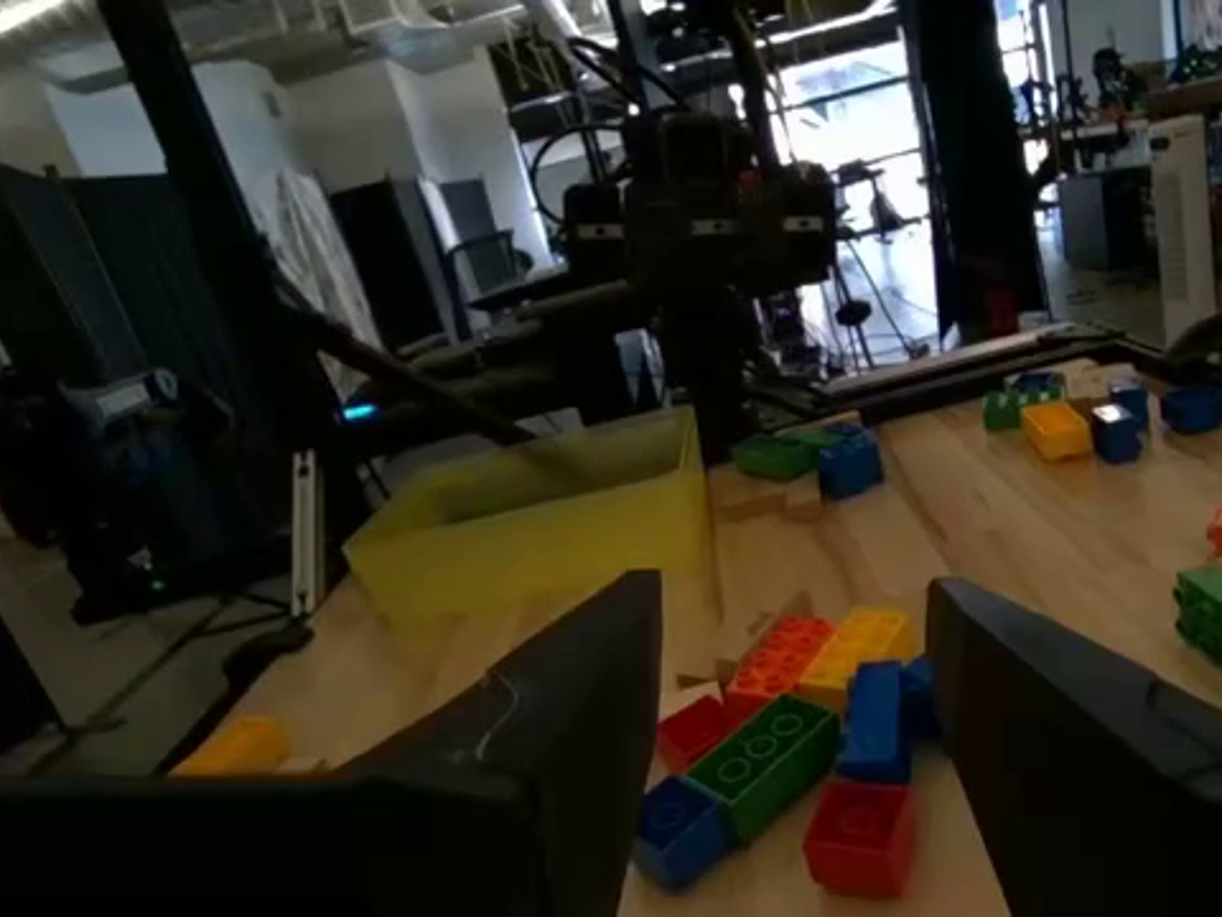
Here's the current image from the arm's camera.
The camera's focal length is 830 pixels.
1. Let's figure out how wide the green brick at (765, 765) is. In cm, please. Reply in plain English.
3.7 cm
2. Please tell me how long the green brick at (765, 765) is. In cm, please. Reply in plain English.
close to 6.0 cm
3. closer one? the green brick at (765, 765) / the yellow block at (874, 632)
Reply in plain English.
That would be the green brick.
